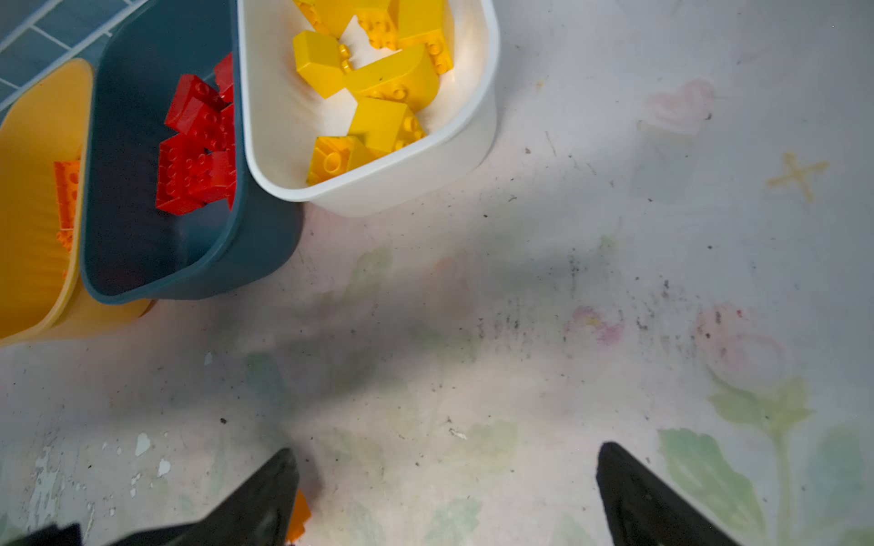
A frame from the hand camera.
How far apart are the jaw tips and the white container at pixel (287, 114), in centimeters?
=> 24.9 cm
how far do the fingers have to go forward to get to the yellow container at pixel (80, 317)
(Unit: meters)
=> 0.159 m
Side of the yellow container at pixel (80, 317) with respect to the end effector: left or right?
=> left
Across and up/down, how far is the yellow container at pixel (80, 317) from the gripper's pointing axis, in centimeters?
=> left 30.1 cm and down 5.1 cm
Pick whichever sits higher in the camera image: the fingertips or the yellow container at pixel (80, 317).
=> the yellow container at pixel (80, 317)
